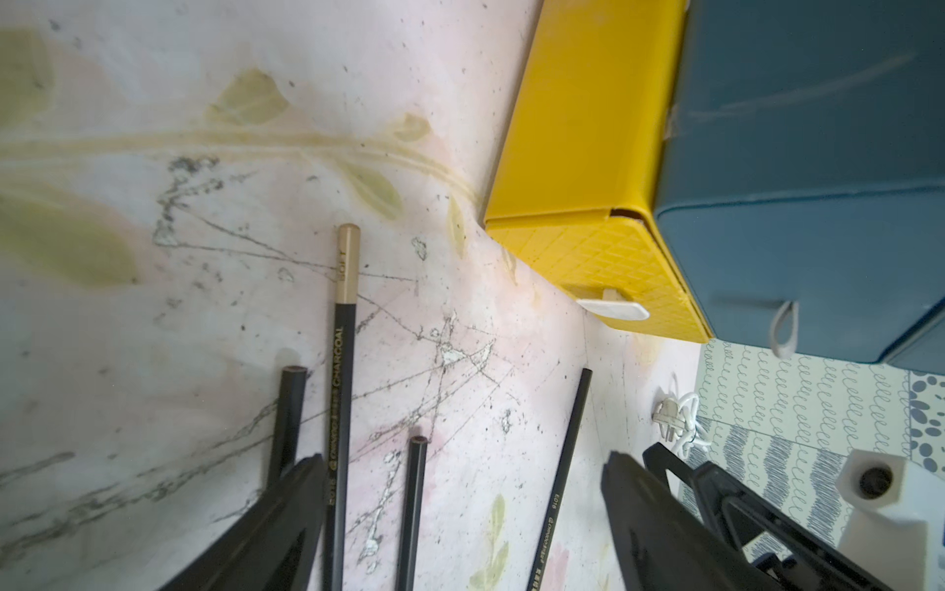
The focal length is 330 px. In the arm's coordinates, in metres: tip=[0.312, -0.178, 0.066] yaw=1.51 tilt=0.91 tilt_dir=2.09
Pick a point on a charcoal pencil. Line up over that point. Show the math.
Charcoal pencil: pixel (341, 369)
Where the gripper would land: (371, 424)
Error right in the picture ≈ -0.015 m
Error up in the picture ≈ 0.024 m
Picture right, in the arm's axes = (cos(yaw), sin(yaw)) = (cos(1.51), sin(1.51)) = (0.061, 0.998)
Picture up, in the arm's axes = (-sin(yaw), cos(yaw)) = (-0.998, 0.061)
Move = error right × picture right + error up × picture up = -0.015 × (0.061, 0.998) + 0.024 × (-0.998, 0.061) = (-0.025, -0.014) m
Goal = tip + move = (0.312, -0.178) + (-0.025, -0.014) = (0.287, -0.192) m
Length of the move = √((-0.025)² + (-0.014)²) = 0.029 m
Lined up to begin with (within 0.02 m)? 0.029 ≥ 0.02, so no
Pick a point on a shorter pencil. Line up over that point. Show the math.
Shorter pencil: pixel (415, 502)
Where the gripper would land: (371, 424)
Error right in the picture ≈ 0.018 m
Error up in the picture ≈ -0.036 m
Picture right, in the arm's axes = (cos(yaw), sin(yaw)) = (cos(1.51), sin(1.51)) = (0.061, 0.998)
Picture up, in the arm's axes = (-sin(yaw), cos(yaw)) = (-0.998, 0.061)
Move = error right × picture right + error up × picture up = 0.018 × (0.061, 0.998) + (-0.036) × (-0.998, 0.061) = (0.037, 0.016) m
Goal = tip + move = (0.312, -0.178) + (0.037, 0.016) = (0.349, -0.162) m
Length of the move = √(0.037² + 0.016²) = 0.040 m
Lined up to begin with (within 0.02 m)? 0.040 ≥ 0.02, so no
